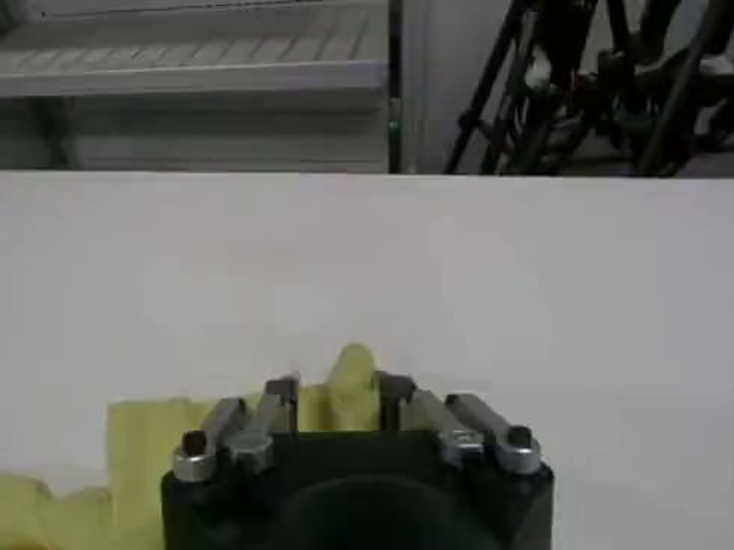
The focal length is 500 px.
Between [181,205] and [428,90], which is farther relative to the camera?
[428,90]

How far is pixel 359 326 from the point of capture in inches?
10.07

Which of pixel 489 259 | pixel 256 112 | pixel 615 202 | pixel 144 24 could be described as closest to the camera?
pixel 489 259

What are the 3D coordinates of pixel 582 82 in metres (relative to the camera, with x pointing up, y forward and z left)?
(0.306, 0.819, -0.341)

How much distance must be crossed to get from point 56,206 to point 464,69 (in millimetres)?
1056

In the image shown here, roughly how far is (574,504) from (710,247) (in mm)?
189

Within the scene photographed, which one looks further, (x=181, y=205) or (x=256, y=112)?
(x=256, y=112)

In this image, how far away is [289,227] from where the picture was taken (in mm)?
325

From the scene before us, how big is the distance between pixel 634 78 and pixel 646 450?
821 mm

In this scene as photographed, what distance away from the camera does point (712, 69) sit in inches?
34.55

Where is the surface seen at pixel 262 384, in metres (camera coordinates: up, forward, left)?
(-0.051, 0.228, 0.049)

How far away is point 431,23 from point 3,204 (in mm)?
1034

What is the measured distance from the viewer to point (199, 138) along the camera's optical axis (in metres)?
1.24

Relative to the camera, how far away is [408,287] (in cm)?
27.7

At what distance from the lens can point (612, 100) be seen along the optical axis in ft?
2.91

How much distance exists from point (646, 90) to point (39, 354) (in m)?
0.94

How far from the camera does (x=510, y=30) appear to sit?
0.94 meters

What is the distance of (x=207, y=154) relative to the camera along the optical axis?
49.95 inches

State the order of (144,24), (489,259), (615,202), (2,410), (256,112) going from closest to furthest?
(2,410), (489,259), (615,202), (144,24), (256,112)

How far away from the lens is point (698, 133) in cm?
95.5

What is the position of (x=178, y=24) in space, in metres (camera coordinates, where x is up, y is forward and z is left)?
(0.523, 1.011, 0.395)

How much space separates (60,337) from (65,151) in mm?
1274
